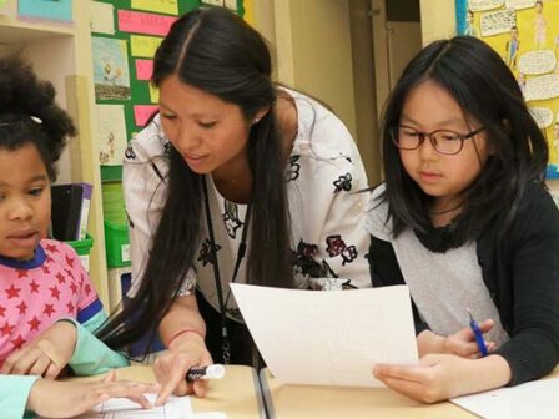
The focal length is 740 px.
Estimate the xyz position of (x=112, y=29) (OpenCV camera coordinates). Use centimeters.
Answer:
(-55, -59, 240)

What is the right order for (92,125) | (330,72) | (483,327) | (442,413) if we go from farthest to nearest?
(330,72) > (92,125) > (483,327) > (442,413)

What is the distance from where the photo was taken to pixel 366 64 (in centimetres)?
344

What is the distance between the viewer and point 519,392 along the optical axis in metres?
0.89

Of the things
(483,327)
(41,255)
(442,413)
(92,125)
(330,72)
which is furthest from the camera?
(330,72)

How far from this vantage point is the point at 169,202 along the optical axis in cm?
136

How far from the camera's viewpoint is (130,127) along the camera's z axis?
96.1 inches

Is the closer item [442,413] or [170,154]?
[442,413]

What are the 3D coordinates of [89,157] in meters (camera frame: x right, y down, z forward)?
(-0.55, -0.15, 2.10)

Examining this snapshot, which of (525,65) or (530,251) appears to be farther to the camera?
(525,65)

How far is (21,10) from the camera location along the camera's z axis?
1.87 meters

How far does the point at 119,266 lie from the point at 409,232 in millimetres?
1199

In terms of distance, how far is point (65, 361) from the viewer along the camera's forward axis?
1.05 metres

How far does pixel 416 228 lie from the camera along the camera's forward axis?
1.22 m

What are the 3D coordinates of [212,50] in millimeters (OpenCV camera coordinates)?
(-107, -255, 1178)

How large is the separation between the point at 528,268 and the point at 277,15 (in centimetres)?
206

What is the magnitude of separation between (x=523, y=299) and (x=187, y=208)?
61 cm

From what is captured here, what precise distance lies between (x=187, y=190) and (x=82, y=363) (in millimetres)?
391

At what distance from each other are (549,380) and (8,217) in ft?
2.57

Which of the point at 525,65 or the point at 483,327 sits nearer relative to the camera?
the point at 483,327

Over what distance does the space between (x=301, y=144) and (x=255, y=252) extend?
0.22m

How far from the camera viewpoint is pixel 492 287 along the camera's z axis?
116 cm

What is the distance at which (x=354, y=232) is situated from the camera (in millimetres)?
1356
